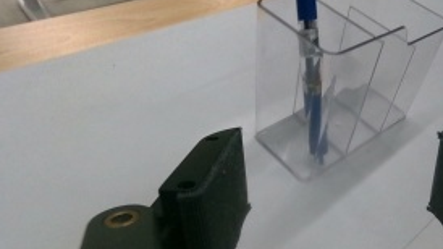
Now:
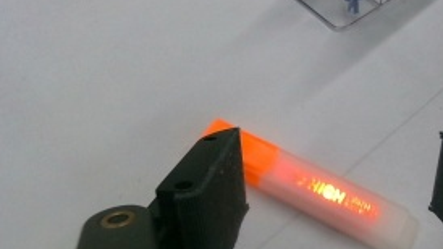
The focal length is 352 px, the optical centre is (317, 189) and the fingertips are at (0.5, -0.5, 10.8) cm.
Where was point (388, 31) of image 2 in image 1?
[352, 182]
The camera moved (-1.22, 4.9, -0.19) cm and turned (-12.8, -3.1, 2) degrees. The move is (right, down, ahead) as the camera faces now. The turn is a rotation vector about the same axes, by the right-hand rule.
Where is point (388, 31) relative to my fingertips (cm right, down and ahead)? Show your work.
Same point in image 1: (352, 182)
Lens distortion: small
With the camera's turn undone = (352, 182) rotated by (12.8, 3.1, -2) degrees = (371, 100)
Parallax in y = 100 - 31 = 69 px
Pixels from centre = 100 - 189 = -89 px
Depth = (focal length * move down - pixels from centre * move ahead) / parallax = (352 * 4.9 - (-89) * (-0.19)) / 69 = (1724.8 - 16.91) / 69 = 1707.89 / 69 = 24.8 cm
Right of the camera = (x - centre x) * depth / focal length = (388 - 317) * 24.8 / 352 = 5.0 cm
Down from the camera = (y - centre y) * depth / focal length = (31 - 189) * 24.8 / 352 = -11.1 cm
Offset = (right, down, depth) - fingertips = (5.0, -11.1, 24.8) - (0.5, -0.5, 10.8) = (4.5, -10.6, 14.0) cm
Between the fingers? no
